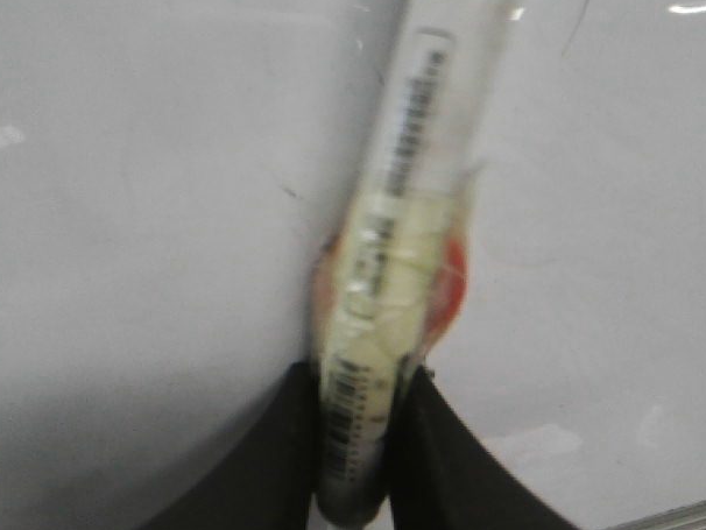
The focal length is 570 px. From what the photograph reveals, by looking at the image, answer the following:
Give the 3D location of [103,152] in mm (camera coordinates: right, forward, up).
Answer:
(-41, 96, 19)

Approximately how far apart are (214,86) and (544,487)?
12.2 cm

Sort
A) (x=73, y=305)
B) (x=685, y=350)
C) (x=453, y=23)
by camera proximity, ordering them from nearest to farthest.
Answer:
(x=453, y=23), (x=73, y=305), (x=685, y=350)

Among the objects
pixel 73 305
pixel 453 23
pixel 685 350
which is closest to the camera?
pixel 453 23

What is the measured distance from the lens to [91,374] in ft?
0.366

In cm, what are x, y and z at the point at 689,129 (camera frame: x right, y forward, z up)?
(6.7, 11.4, 2.7)

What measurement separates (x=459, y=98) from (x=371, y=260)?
0.028 metres

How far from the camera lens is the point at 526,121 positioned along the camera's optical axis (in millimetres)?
108

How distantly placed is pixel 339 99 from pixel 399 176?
20 millimetres

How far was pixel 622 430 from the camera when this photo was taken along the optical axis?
0.470 feet

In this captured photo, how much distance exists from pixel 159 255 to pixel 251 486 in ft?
0.158

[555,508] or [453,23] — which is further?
[555,508]

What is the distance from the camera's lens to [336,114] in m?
0.099

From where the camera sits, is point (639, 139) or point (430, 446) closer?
point (430, 446)

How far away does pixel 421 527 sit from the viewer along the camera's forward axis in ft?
0.263

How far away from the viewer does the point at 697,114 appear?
0.370 feet

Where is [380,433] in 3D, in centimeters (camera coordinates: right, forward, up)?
(0.5, 9.8, -2.8)

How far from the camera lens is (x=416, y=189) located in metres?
0.088

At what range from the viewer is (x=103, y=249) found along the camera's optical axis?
102 millimetres

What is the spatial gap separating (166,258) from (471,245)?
0.059 meters

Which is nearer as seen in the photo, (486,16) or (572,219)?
(486,16)

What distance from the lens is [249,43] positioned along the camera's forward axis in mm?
92
